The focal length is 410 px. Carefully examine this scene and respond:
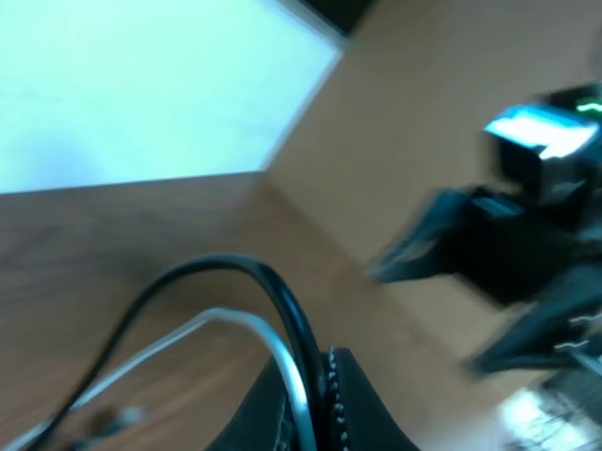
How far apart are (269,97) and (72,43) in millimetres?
436

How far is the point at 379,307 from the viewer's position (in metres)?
0.897

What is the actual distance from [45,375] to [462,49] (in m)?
0.892

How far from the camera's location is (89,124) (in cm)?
53.2

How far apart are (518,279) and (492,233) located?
0.108ft

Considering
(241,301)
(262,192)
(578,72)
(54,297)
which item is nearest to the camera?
(54,297)

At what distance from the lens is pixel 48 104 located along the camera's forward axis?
46.6 cm

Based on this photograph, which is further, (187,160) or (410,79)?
(410,79)

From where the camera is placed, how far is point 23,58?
0.407 metres

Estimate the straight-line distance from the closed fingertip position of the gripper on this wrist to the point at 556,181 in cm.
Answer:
18.3

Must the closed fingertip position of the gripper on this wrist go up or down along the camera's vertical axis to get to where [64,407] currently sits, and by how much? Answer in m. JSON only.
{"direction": "down", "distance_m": 0.128}

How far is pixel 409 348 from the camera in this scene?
0.834 meters

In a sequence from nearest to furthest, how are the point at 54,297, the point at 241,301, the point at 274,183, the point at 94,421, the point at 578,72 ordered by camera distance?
the point at 94,421 < the point at 54,297 < the point at 241,301 < the point at 578,72 < the point at 274,183

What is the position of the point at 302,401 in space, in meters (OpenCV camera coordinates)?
(0.000, 0.031, 0.072)

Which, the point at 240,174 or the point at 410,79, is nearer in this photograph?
the point at 410,79

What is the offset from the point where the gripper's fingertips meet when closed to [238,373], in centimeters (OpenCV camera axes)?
(-8.0, 15.4, 42.0)

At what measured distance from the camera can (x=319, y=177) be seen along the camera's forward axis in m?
1.014

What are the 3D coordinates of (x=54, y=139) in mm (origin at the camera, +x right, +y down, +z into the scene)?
(-303, -106, 506)

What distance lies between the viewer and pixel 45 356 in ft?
1.274

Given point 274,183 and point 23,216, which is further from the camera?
point 274,183

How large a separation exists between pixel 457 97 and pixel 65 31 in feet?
2.380

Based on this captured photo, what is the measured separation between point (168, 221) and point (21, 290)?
0.870 feet

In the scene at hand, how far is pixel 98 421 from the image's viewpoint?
0.372m

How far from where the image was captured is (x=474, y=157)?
86.4 cm

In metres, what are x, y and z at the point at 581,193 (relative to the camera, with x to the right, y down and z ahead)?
(0.153, -0.017, 0.216)

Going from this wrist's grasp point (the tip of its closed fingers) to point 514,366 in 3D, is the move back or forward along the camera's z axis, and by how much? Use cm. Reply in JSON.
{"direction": "forward", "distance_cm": 11.0}

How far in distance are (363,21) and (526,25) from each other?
13.19 inches
